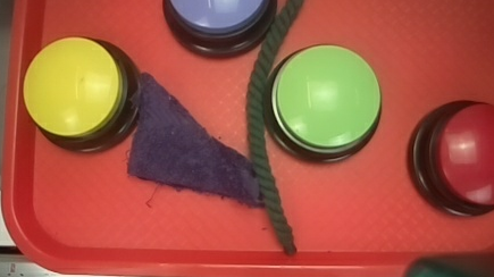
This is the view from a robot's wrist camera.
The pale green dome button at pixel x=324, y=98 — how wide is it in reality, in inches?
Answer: Probably around 3.1in.
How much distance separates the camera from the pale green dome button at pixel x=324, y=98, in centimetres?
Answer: About 26.1cm.
